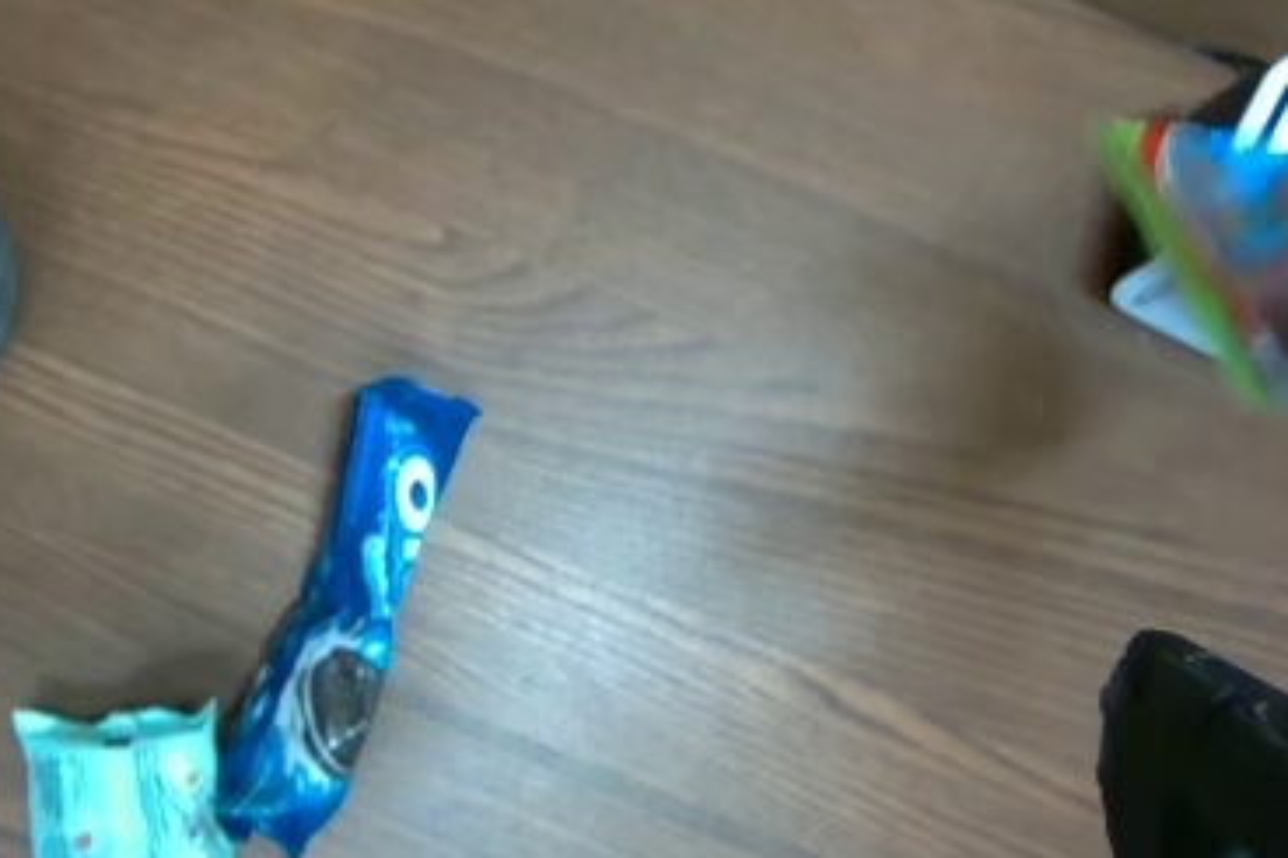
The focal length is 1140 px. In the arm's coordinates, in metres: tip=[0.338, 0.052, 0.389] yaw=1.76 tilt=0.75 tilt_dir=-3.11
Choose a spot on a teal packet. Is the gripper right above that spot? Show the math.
Teal packet: pixel (127, 838)
Going straight down, the gripper lands at: (349, 639)
Offset right in the picture ≈ -0.077 m
Offset up in the picture ≈ -0.071 m
Picture right, in the arm's axes = (cos(yaw), sin(yaw)) = (cos(1.76), sin(1.76)) = (-0.188, 0.982)
Picture up, in the arm's axes = (-sin(yaw), cos(yaw)) = (-0.982, -0.188)
Move = offset right × picture right + offset up × picture up = -0.077 × (-0.188, 0.982) + (-0.071) × (-0.982, -0.188) = (0.084, -0.062) m
New position = tip + move = (0.338, 0.052) + (0.084, -0.062) = (0.422, -0.010) m
Distance to move = √(0.084² + (-0.062)²) = 0.104 m
Lined up (within 0.02 m)? 0.104 ≥ 0.02, so no
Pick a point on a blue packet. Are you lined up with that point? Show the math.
Blue packet: pixel (309, 709)
Going straight down, the gripper lands at: (349, 639)
Offset right in the picture ≈ -0.014 m
Offset up in the picture ≈ -0.026 m
Picture right, in the arm's axes = (cos(yaw), sin(yaw)) = (cos(1.76), sin(1.76)) = (-0.188, 0.982)
Picture up, in the arm's axes = (-sin(yaw), cos(yaw)) = (-0.982, -0.188)
Move = offset right × picture right + offset up × picture up = -0.014 × (-0.188, 0.982) + (-0.026) × (-0.982, -0.188) = (0.028, -0.009) m
New position = tip + move = (0.338, 0.052) + (0.028, -0.009) = (0.366, 0.043) m
Distance to move = √(0.028² + (-0.009)²) = 0.029 m
Lined up (within 0.02 m)? 0.029 ≥ 0.02, so no
